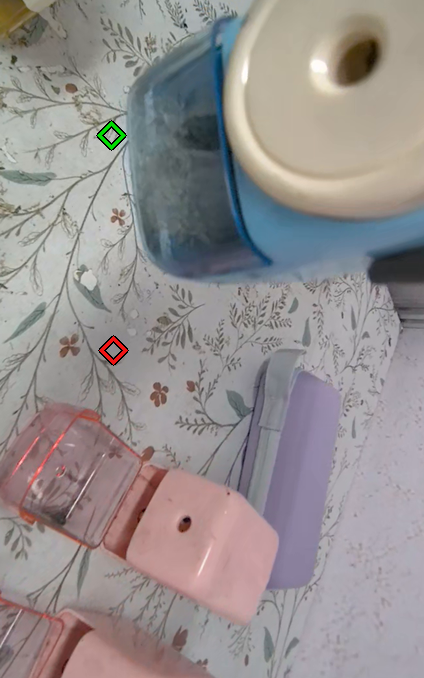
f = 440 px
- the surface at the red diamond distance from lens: 278 mm
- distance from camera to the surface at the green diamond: 259 mm
